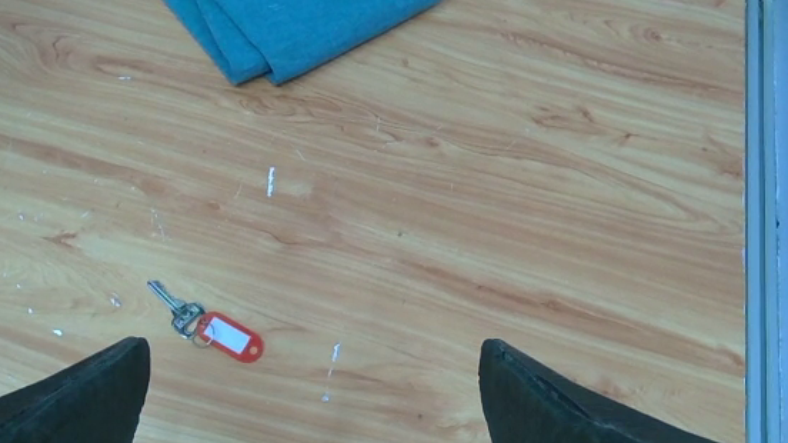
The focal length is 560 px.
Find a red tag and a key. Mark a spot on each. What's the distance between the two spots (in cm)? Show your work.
Red tag: at (217, 329), depth ≈ 38.5 cm
Key: at (186, 312), depth ≈ 38.9 cm
Difference in the image plane ≈ 2.6 cm
Depth difference = 38.9 - 38.5 = 0.4 cm
Distance = √(difference in the image plane² + depth difference²) = √(2.6² + 0.4²) = 2.6 cm
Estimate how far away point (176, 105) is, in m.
0.45
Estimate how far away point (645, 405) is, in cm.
38.7
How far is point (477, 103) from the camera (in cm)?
47.1
